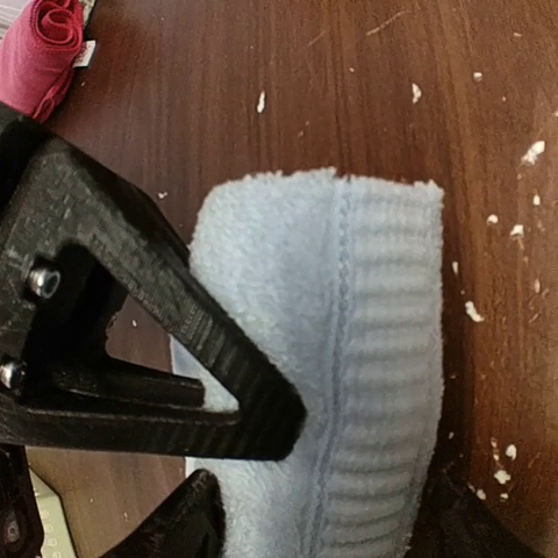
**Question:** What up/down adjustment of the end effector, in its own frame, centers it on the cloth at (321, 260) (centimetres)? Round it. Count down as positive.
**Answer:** -6

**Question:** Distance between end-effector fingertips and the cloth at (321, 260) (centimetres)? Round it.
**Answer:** 6

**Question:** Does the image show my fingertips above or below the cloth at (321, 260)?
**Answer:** below

